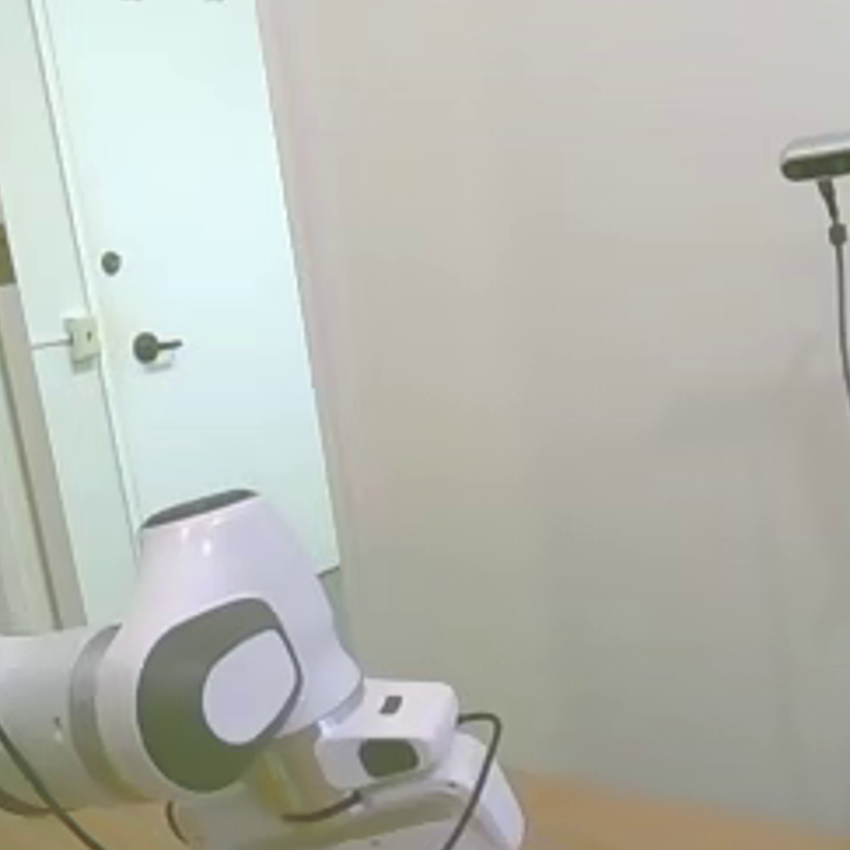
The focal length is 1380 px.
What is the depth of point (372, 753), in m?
0.75
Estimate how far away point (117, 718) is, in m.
0.66
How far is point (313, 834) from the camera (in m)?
0.80
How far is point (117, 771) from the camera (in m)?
0.67
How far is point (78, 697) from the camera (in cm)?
67.5
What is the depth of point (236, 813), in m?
0.81
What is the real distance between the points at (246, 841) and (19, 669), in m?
0.18
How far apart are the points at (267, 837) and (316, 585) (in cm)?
16.1
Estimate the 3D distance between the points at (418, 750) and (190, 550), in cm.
16.3
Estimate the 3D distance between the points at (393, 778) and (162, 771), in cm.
14.6
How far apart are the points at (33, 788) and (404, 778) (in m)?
0.20
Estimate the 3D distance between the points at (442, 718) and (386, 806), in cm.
6.4
